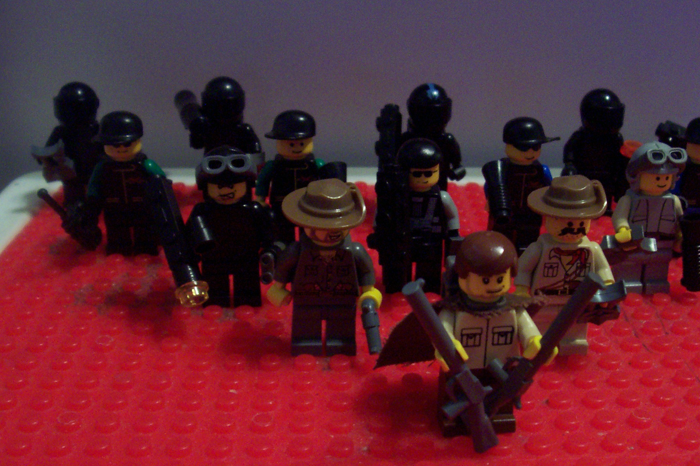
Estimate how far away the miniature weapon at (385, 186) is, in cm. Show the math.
Endpoints: (390, 104), (381, 251)
Physical size ≈ 3.6 cm
Size in pixels = √((390 - 381)² + (251 - 104)²) = 147 px
Focal length ≈ 880 px
Depth = focal length · physical size / size in pixels = 880 · 3.6 / 147 = 21.6 cm
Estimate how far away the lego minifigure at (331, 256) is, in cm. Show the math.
Endpoints: (315, 180), (350, 354)
Physical size ≈ 4.1 cm
Size in pixels = √((350 - 315)² + (354 - 180)²) = 177 px
Depth = focal length · physical size / size in pixels = 880 · 4.1 / 177 = 20.4 cm
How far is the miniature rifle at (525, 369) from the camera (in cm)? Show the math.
Endpoints: (602, 282), (484, 401)
Physical size ≈ 3.2 cm
Size in pixels = √((602 - 484)² + (401 - 282)²) = 168 px
Depth = focal length · physical size / size in pixels = 880 · 3.2 / 168 = 16.8 cm
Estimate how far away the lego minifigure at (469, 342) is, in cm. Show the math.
Endpoints: (512, 243), (445, 434)
Physical size ≈ 4.0 cm
Size in pixels = √((512 - 445)² + (434 - 243)²) = 202 px
Depth = focal length · physical size / size in pixels = 880 · 4.0 / 202 = 17.4 cm
